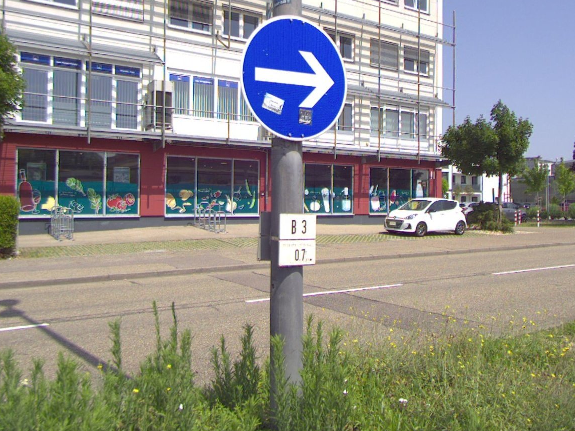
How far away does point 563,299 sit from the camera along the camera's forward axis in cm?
732

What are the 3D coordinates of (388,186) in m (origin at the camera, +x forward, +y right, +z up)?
(26.47, 5.35, 1.48)

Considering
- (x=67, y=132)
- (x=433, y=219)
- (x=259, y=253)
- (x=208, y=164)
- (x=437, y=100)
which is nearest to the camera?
(x=259, y=253)

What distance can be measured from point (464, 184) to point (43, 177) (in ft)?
185

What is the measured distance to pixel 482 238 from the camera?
57.3 ft

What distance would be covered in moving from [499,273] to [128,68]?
15.1 metres

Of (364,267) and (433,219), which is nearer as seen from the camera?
(364,267)

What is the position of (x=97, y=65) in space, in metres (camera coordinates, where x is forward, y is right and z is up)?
(18.18, -7.20, 5.46)

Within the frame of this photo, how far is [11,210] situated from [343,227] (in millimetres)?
12856

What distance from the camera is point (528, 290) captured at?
26.9 ft

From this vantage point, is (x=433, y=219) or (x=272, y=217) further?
(x=272, y=217)

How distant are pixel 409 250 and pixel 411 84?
15180 millimetres

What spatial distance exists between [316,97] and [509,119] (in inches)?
888

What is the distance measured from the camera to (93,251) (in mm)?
12719

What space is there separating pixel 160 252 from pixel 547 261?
31.1 feet

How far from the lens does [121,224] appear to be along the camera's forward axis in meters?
18.9

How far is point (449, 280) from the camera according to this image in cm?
917

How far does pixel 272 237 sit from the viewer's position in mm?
16540

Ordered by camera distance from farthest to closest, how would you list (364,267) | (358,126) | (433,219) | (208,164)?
1. (208,164)
2. (433,219)
3. (364,267)
4. (358,126)

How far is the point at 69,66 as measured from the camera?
17624 mm

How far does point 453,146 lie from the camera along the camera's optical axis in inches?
898

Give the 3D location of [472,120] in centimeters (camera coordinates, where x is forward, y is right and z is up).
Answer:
(2225, 826, 412)

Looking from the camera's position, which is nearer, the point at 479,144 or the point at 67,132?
the point at 67,132
